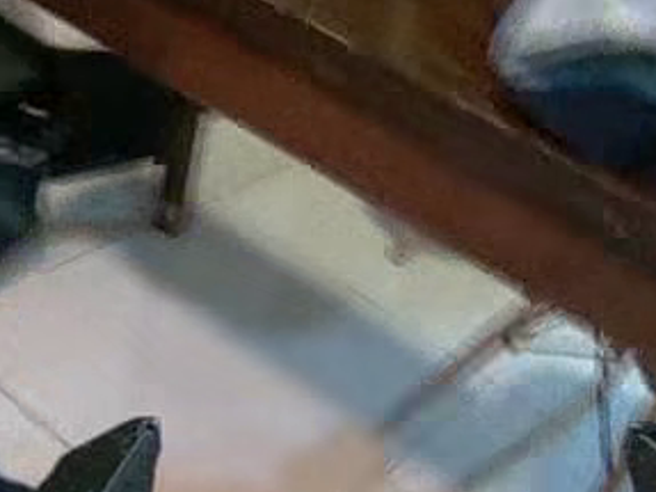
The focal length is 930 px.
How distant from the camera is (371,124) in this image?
0.411m

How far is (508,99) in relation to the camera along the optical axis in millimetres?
392

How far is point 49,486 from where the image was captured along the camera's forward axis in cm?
9.1

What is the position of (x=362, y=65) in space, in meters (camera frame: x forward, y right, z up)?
(0.404, 0.014, 0.076)

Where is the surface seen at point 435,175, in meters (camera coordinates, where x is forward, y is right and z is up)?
(0.402, 0.046, 0.030)

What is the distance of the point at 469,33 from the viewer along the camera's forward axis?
438 mm

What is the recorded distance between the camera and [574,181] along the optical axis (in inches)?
14.28

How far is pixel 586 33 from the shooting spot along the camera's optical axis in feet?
1.149

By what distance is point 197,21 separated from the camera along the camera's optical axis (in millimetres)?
447

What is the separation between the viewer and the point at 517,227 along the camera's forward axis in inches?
15.17

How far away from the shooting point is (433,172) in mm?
402
